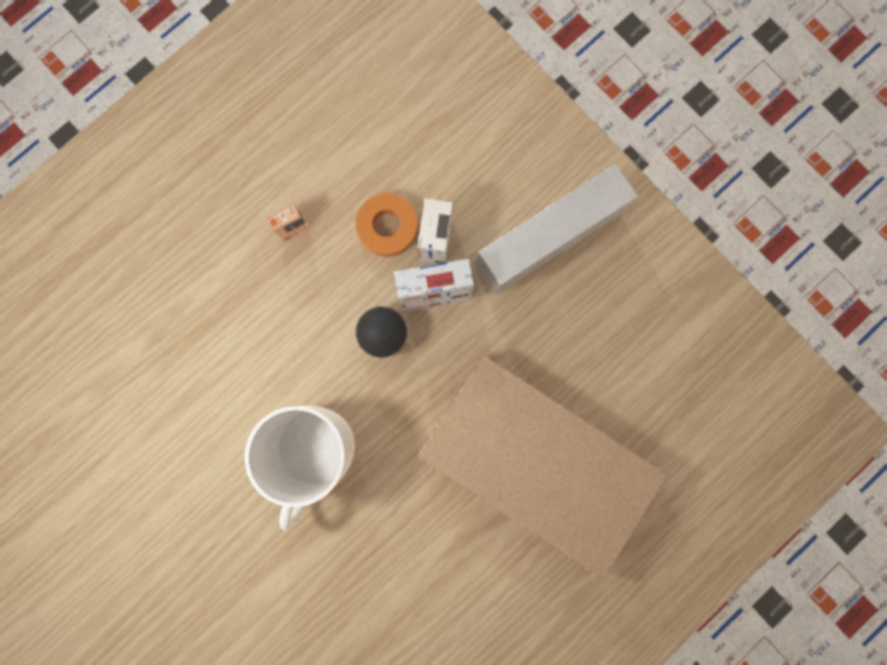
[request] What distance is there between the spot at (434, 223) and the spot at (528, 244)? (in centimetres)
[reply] 10
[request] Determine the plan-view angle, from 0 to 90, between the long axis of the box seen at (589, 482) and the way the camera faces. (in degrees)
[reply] 58
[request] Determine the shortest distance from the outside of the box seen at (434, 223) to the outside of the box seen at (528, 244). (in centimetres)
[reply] 3
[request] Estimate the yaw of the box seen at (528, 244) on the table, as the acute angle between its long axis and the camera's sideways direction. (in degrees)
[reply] 33
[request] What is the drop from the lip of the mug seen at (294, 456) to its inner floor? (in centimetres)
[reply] 10
